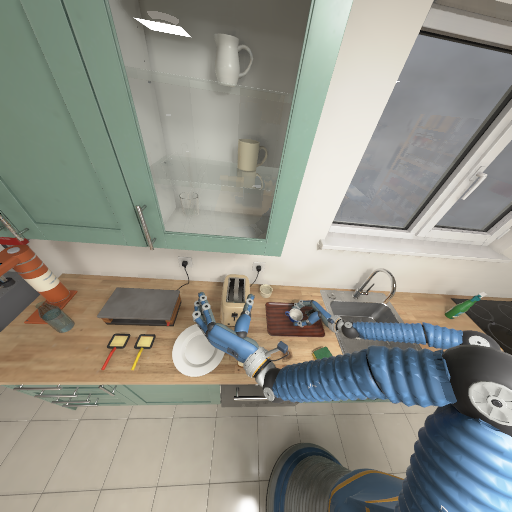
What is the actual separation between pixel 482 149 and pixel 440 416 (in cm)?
125.7

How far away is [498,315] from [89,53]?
102.10 inches

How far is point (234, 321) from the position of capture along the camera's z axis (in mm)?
1038

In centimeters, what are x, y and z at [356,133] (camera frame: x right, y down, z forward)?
(41.2, -50.2, 74.0)

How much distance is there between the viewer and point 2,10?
1.072 feet

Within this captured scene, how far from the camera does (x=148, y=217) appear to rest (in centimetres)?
60.0

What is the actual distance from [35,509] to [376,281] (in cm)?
257.5

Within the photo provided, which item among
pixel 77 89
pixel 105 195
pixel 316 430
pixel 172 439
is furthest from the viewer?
pixel 316 430

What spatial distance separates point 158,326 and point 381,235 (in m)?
1.495

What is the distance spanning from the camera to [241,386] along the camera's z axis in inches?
40.68

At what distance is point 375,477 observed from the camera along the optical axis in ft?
2.191

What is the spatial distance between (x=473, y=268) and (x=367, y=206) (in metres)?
1.820

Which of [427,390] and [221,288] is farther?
[221,288]

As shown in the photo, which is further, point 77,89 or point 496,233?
point 496,233

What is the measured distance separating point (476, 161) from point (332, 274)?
2.998 ft

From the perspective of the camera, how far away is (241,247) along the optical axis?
696mm

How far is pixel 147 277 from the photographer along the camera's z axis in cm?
127.1

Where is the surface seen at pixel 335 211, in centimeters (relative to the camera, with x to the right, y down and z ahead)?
(42.8, -24.0, 97.2)

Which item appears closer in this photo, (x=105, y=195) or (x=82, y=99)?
(x=82, y=99)

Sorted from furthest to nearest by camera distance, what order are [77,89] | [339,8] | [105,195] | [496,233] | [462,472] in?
[496,233] > [105,195] > [77,89] > [339,8] > [462,472]

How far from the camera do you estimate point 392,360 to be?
31.5cm

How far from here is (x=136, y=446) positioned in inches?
50.55

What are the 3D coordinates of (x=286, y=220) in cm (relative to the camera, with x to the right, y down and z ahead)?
(10.5, -12.2, 62.3)
